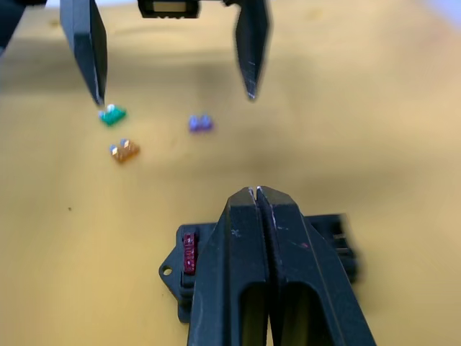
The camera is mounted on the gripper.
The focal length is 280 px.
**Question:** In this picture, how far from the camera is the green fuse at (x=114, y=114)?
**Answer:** 0.220 metres

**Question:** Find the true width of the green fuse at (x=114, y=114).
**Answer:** 0.017 metres

